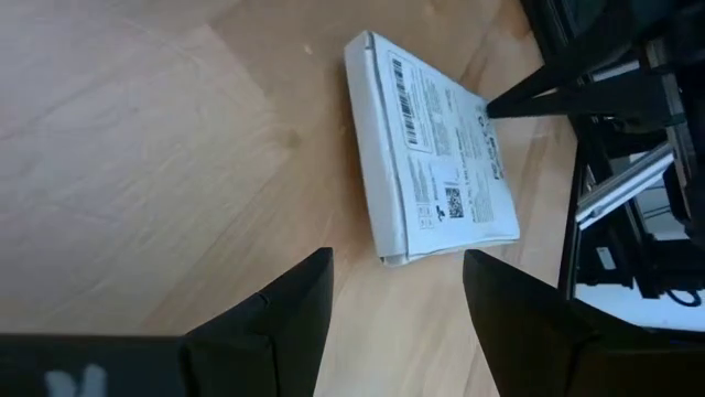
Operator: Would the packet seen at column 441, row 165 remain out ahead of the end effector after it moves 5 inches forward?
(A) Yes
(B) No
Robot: B
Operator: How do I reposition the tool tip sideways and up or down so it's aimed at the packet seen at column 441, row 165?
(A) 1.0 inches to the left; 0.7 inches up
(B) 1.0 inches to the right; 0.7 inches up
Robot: B
